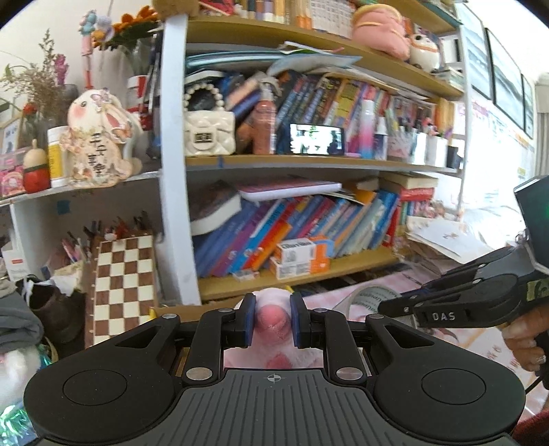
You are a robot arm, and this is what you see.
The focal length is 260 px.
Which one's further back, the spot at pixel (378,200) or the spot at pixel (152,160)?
The more distant is the spot at pixel (378,200).
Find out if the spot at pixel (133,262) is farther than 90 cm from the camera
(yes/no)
No
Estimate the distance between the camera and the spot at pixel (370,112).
Somewhere near 57.3 cm.
